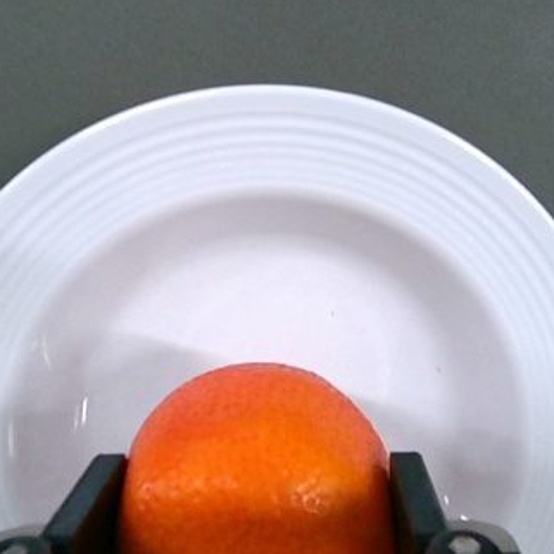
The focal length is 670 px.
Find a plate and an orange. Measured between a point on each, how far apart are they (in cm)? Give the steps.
Plate: at (318, 230), depth ≈ 20.9 cm
Orange: at (256, 537), depth ≈ 13.1 cm
Offset in the image plane ≈ 6.5 cm
Depth offset = 20.9 - 13.1 = 7.8 cm
Distance = sqrt(offset in the image plane^2 + depth offset^2) = sqrt(6.5^2 + 7.8^2) = 10.2 cm
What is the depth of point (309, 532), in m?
0.132
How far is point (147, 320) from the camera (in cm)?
21.7
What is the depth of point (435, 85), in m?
0.218
